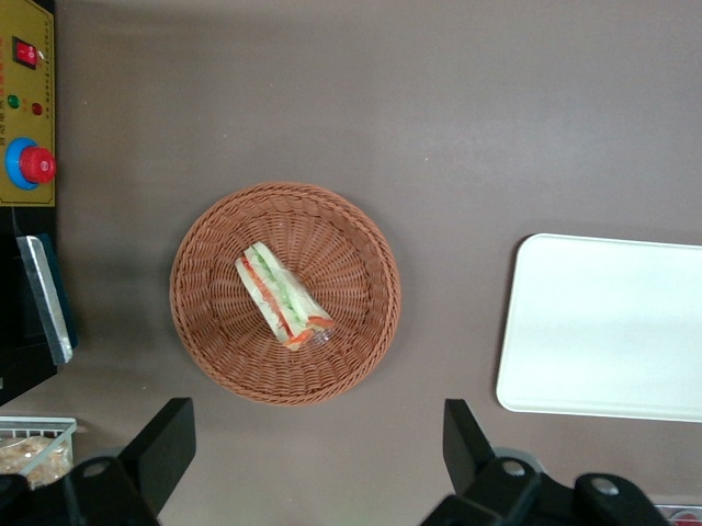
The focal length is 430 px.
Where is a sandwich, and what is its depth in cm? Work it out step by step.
Position in the image: (296, 318)
Endpoints: (262, 313), (298, 282)
Apparent size = √((298 − 262)² + (313 − 282)²) = 48 px
Physical size ≈ 5.5 cm
Distance = focal length × physical size ÷ apparent size = 430 × 5.5 ÷ 48 = 49.3 cm
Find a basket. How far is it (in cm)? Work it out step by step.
Position in the image: (323, 238)
Endpoints: (170, 294), (399, 294)
Apparent size = 399 − 170 = 229 px
Physical size ≈ 28.9 cm
Distance = focal length × physical size ÷ apparent size = 430 × 28.9 ÷ 229 = 54.3 cm
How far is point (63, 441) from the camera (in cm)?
59.1
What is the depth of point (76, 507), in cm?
9.0
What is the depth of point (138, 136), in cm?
55.1
